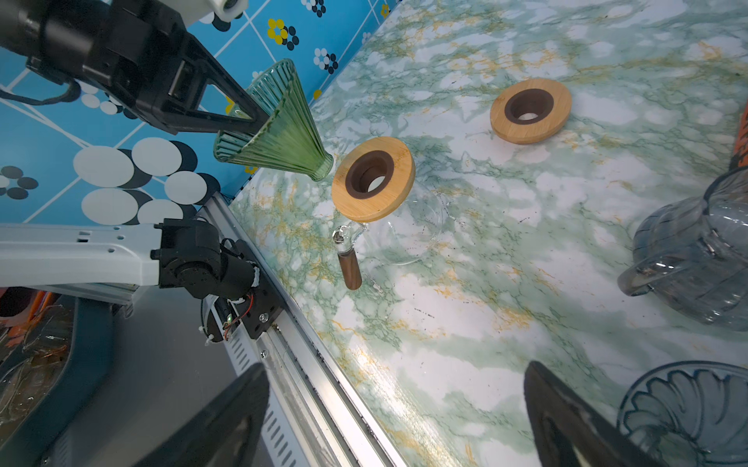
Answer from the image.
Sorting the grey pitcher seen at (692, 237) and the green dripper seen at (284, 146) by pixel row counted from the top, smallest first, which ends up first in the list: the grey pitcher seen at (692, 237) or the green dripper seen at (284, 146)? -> The green dripper.
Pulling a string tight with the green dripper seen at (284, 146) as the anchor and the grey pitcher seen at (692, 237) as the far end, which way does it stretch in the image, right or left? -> Right.
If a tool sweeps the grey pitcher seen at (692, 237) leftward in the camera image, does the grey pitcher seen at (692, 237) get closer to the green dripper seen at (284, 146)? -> Yes.
